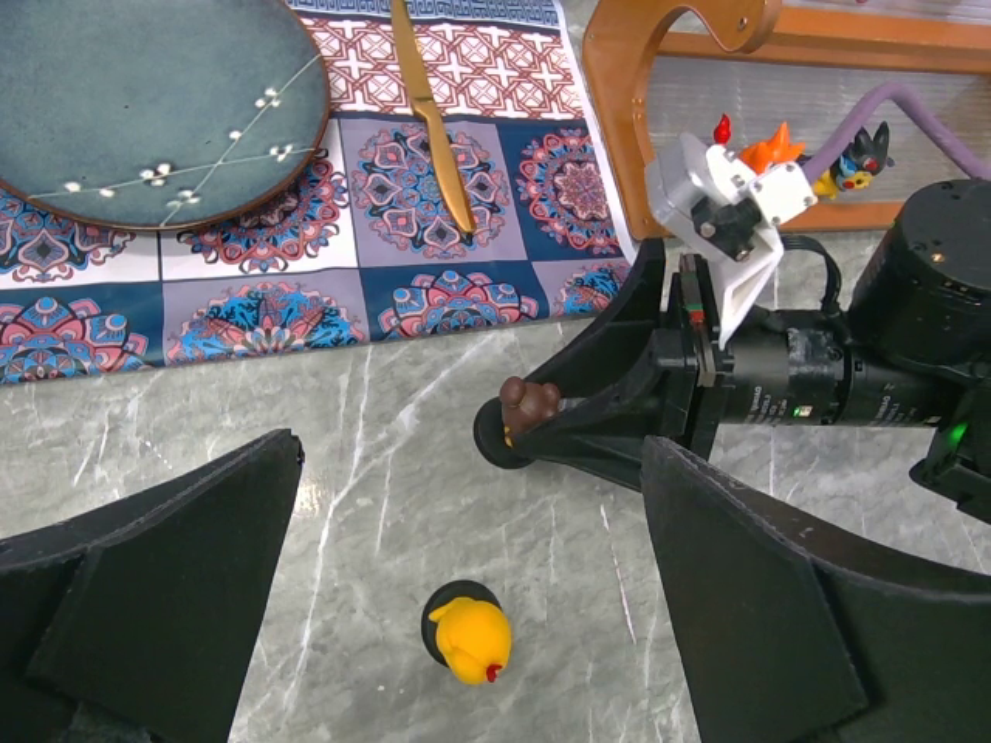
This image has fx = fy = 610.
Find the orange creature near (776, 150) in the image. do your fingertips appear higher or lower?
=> Lower.
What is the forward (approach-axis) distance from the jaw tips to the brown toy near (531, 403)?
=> Approximately 11.9 centimeters.
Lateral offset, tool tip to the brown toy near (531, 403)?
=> Right: 2.5 centimeters.
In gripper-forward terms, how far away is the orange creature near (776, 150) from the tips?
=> Approximately 29.1 centimeters.
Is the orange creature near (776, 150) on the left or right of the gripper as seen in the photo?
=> Right.
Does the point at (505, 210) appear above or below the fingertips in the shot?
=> Above.
